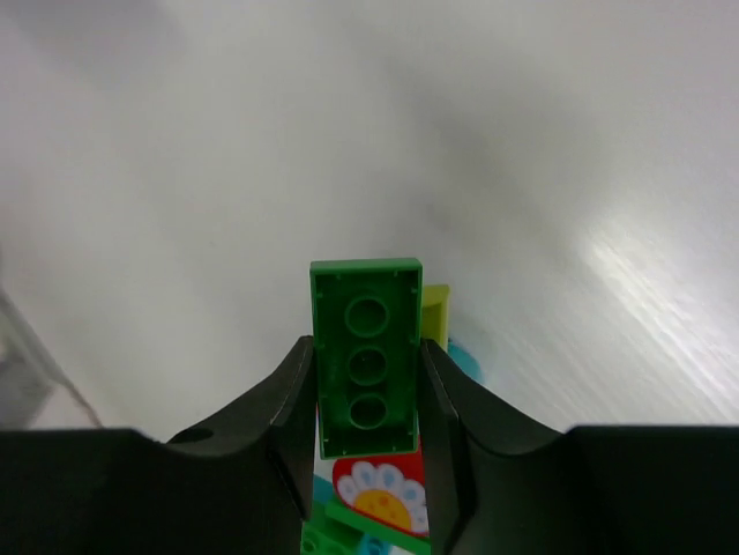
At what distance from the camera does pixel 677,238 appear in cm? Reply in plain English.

The depth is 18.9 cm.

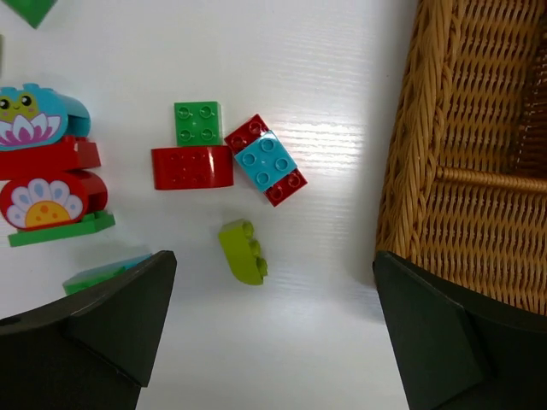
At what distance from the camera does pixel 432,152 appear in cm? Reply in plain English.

The depth is 21.1 cm.

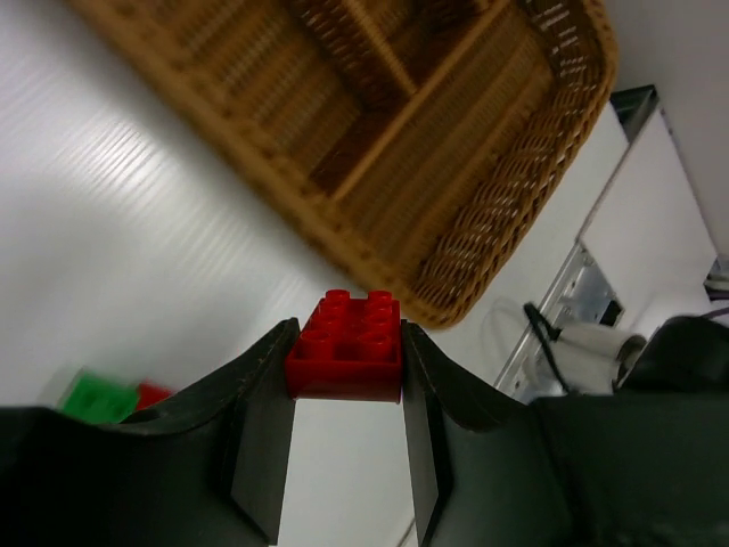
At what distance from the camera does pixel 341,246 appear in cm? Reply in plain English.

The depth is 24.7 cm.

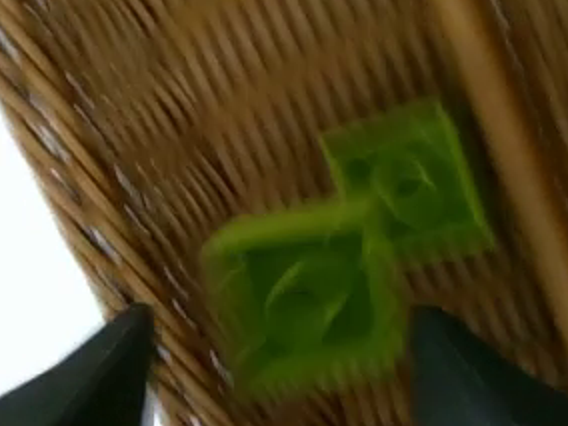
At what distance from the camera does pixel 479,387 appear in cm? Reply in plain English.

The depth is 10.1 cm.

